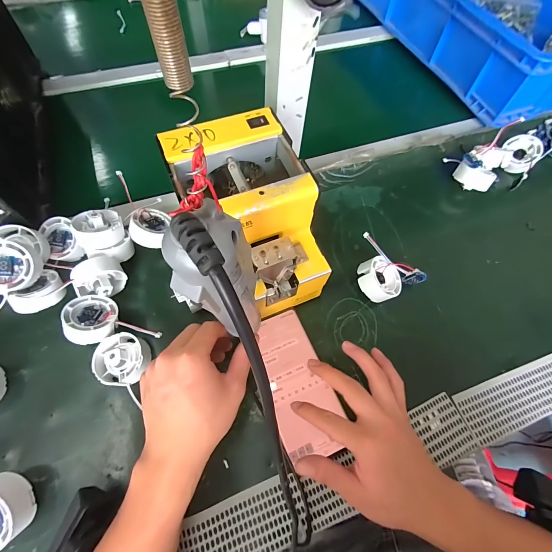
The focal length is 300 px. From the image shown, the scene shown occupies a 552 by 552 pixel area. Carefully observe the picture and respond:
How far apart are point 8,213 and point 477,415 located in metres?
0.58

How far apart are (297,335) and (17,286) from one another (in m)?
0.31

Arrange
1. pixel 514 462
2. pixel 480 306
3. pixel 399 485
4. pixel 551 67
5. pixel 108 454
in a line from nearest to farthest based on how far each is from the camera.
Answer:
pixel 399 485, pixel 108 454, pixel 480 306, pixel 551 67, pixel 514 462

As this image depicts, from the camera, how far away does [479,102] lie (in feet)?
1.76

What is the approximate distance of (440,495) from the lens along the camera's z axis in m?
0.26

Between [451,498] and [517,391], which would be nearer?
[451,498]

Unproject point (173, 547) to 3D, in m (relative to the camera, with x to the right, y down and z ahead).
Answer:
(-0.077, 0.206, 0.226)

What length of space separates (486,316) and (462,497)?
0.22 metres

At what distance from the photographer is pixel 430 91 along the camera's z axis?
0.64 m

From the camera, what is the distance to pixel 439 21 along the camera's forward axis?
1.818ft

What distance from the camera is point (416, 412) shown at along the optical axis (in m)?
0.33

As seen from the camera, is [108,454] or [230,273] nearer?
[230,273]

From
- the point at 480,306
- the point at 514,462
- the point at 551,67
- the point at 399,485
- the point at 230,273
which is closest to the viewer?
the point at 230,273

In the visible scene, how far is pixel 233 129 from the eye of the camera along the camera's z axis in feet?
1.00

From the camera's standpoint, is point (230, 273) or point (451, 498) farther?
point (451, 498)

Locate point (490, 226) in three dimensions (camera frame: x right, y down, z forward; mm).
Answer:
(327, -76, 454)

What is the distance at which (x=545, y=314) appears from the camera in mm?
398

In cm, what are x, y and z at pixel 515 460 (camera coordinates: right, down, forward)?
(76.2, 58.7, 94.9)

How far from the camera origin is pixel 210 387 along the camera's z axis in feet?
0.80

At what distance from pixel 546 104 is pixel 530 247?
300 millimetres

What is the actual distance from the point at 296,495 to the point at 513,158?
0.57 meters

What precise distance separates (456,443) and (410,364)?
8.7 centimetres

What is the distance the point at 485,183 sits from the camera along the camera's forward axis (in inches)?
17.68
